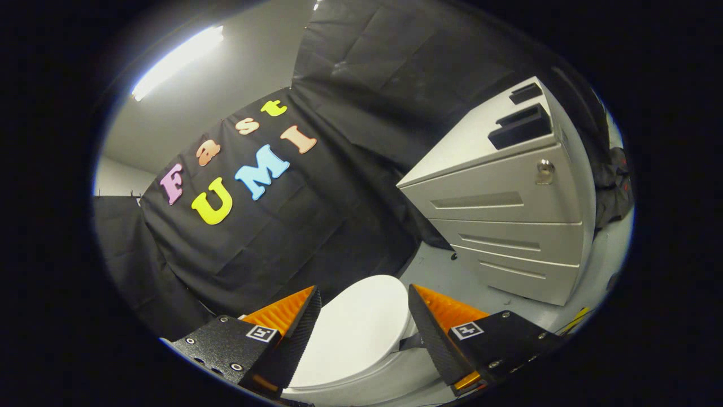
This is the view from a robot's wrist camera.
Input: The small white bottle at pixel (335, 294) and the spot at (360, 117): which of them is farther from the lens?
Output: No small white bottle visible
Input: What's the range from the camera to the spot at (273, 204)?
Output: 110.7 cm
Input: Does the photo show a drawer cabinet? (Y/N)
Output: Y
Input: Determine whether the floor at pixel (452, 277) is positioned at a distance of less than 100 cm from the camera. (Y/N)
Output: Y
